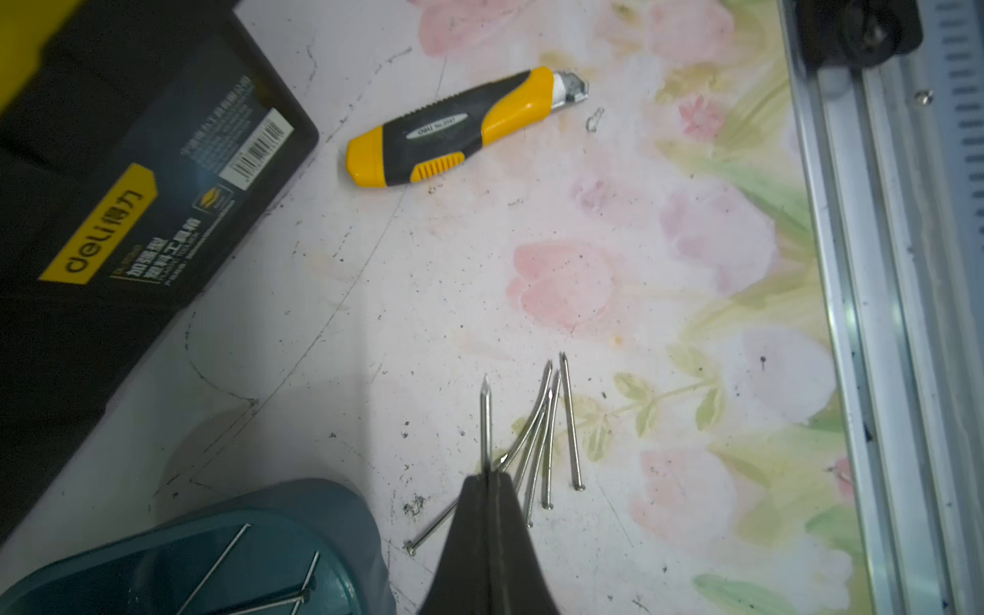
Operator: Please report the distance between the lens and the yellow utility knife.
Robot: 20.1cm
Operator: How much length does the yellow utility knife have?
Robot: 15.6cm
